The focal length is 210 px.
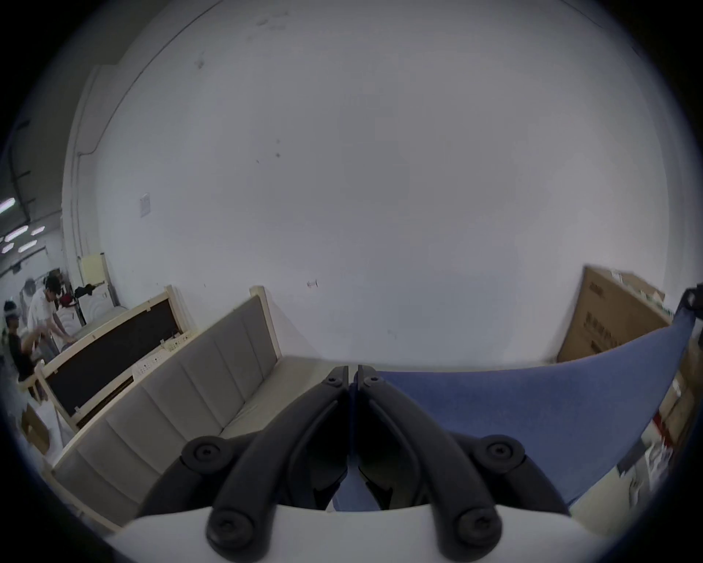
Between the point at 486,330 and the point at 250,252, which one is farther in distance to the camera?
the point at 250,252

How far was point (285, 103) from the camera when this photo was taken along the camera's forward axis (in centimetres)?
60.8

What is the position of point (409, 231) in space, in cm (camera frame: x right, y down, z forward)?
(20.2, -18.1, 70.4)

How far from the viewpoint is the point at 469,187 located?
0.596 metres

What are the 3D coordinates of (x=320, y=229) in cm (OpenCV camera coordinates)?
(-12.1, -20.4, 77.4)

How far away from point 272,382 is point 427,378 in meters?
0.688

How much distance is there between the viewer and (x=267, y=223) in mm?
810

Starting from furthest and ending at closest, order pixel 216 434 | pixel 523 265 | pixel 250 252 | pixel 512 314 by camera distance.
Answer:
pixel 250 252
pixel 512 314
pixel 523 265
pixel 216 434

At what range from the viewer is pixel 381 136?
0.603m

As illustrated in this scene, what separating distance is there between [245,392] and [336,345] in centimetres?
46.6

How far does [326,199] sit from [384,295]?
0.427 metres

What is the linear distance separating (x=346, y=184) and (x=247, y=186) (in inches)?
17.49

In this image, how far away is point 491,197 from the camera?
1.923 feet

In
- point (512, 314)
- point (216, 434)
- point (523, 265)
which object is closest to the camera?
point (216, 434)

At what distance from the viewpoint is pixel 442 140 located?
1.830ft

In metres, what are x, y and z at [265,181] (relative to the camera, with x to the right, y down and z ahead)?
(-0.355, -0.416, 0.748)

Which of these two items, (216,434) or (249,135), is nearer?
(216,434)

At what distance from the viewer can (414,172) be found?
2.054 ft

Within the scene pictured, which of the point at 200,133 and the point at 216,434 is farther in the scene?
the point at 200,133

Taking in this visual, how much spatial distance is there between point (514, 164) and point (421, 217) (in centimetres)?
42.0

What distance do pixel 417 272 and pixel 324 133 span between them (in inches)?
24.50

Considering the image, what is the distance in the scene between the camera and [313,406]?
73mm

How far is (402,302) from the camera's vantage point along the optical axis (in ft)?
2.632
